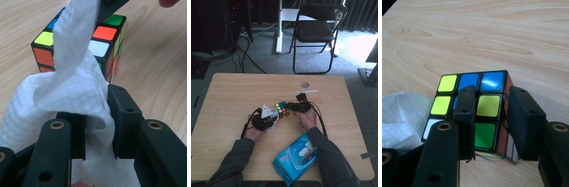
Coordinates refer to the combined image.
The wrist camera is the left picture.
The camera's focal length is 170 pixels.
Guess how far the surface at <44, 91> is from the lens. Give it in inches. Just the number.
3.3
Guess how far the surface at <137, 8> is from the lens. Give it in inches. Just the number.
9.9
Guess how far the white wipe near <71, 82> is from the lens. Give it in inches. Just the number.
3.3
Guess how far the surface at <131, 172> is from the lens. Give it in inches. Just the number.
3.6
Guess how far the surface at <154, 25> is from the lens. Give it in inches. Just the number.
8.9
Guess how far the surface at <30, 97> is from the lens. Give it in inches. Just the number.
3.3
